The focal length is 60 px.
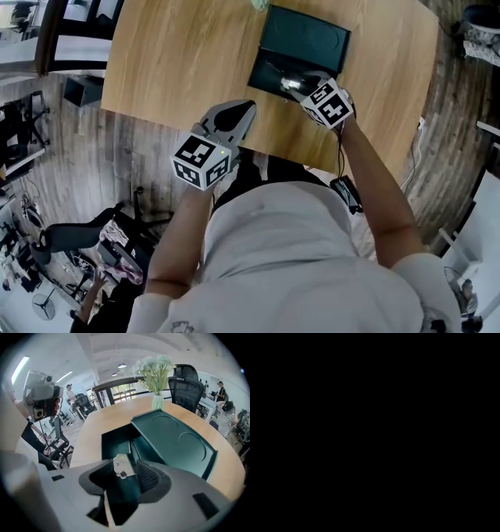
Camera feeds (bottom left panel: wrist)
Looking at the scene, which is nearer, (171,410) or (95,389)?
(171,410)

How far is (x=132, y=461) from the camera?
163mm

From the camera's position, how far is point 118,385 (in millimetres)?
638

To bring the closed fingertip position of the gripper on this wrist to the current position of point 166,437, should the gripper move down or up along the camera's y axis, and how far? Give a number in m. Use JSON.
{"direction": "up", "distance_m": 0.038}

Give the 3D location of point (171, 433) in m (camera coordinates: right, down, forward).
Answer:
(0.118, 0.005, 0.128)

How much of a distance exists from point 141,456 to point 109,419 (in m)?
0.307

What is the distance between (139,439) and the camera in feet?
0.688

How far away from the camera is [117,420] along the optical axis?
14.13 inches

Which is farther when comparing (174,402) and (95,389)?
(174,402)

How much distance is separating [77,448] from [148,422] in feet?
1.122

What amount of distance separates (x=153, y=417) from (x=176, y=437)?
0.096 meters

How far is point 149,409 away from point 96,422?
1.289 ft

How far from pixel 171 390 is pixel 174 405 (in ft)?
1.656

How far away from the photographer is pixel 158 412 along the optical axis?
201 millimetres

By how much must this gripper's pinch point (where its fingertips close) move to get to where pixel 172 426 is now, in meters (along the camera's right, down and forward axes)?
(0.143, -0.067, 0.036)

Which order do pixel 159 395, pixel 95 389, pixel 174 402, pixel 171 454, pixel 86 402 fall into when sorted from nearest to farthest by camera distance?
pixel 171 454, pixel 159 395, pixel 95 389, pixel 174 402, pixel 86 402

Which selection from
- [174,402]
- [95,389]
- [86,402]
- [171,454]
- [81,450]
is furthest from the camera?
[86,402]

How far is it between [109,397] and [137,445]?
0.757m

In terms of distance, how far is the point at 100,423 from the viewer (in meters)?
0.375

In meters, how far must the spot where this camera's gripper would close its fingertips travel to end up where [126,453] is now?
0.081

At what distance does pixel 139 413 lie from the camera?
0.371 meters

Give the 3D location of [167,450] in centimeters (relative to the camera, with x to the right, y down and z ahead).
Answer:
(8.7, 4.0, 10.2)

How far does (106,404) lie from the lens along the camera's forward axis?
79.7cm

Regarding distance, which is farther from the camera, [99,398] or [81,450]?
[99,398]

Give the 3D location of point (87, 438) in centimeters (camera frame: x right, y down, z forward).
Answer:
(-19.9, 4.1, 28.4)

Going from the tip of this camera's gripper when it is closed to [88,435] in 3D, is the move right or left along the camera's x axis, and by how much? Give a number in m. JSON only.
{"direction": "left", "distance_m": 0.199}

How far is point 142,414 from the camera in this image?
0.633 ft
